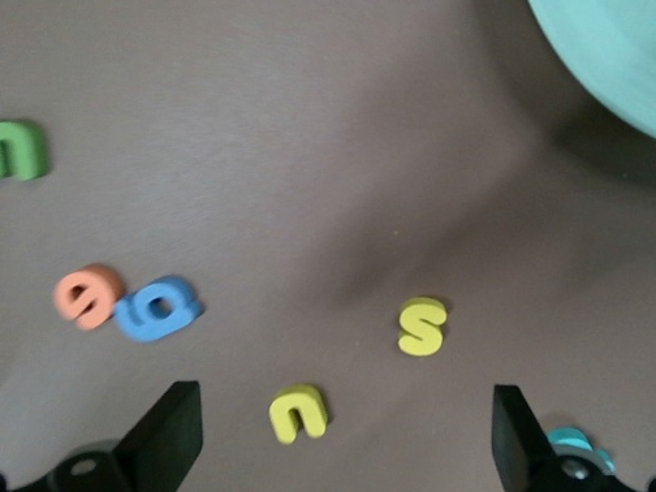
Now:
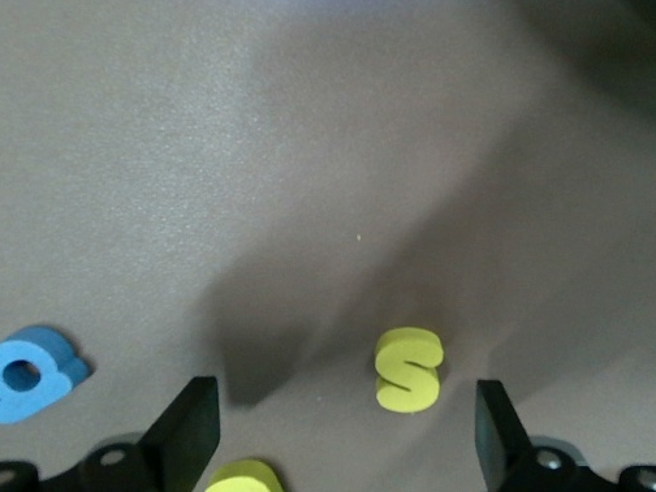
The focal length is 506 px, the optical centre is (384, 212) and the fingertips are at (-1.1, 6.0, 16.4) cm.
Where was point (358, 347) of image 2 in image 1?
[388, 307]
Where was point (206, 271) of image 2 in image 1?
[289, 247]
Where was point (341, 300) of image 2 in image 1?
[379, 273]
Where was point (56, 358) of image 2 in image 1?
[183, 299]
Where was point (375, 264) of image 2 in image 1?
[405, 251]
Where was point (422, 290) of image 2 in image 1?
[435, 272]
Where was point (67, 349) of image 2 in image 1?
[190, 293]
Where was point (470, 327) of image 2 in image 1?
[467, 300]
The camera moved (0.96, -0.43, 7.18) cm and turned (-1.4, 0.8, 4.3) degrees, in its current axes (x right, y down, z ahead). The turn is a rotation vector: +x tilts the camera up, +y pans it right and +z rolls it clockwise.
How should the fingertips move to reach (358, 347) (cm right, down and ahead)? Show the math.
Same point in image 1: (388, 307)
Lens distortion: small
Without the rotation = (388, 307) rotated by (1.4, -0.8, -4.3) degrees = (388, 294)
Disparity in y = 294 − 347 = -53 px
Pixels from centre = 294 − 212 = 82 px
Depth = (focal length × move down − pixels from centre × move ahead) / disparity = (506 × (-0.43) − 82 × 7.18) / (-53) = (-217.58 − 588.76) / (-53) = -806.34 / (-53) = 15.2 cm
Right of the camera = (x − centre x) × depth / focal length = (358 − 384) × 15.2 / 506 = -0.8 cm
Down from the camera = (y − centre y) × depth / focal length = (347 − 212) × 15.2 / 506 = 4.1 cm
From the fingertips = (right, down, depth) − fingertips = (-0.8, 4.1, 15.2) − (-1.1, 6.0, 16.4) = (0.3, -1.9, -1.2) cm
Between the fingers? no
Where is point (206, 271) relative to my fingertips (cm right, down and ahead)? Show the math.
Same point in image 1: (289, 247)
Lens distortion: small
Without the rotation = (289, 247) rotated by (1.4, -0.8, -4.3) degrees = (284, 242)
Disparity in x = 284 − 206 = 78 px
Pixels from centre = 284 − 384 = -100 px
Depth = (focal length × move right − pixels from centre × move ahead) / disparity = (506 × 0.96 − (-100) × 7.18) / 78 = (485.76 − (-718)) / 78 = 1203.76 / 78 = 15.4 cm
Right of the camera = (x − centre x) × depth / focal length = (206 − 384) × 15.4 / 506 = -5.4 cm
Down from the camera = (y − centre y) × depth / focal length = (271 − 212) × 15.4 / 506 = 1.8 cm
From the fingertips = (right, down, depth) − fingertips = (-5.4, 1.8, 15.4) − (-1.1, 6.0, 16.4) = (-4.3, -4.2, -1.0) cm
Between the fingers? no
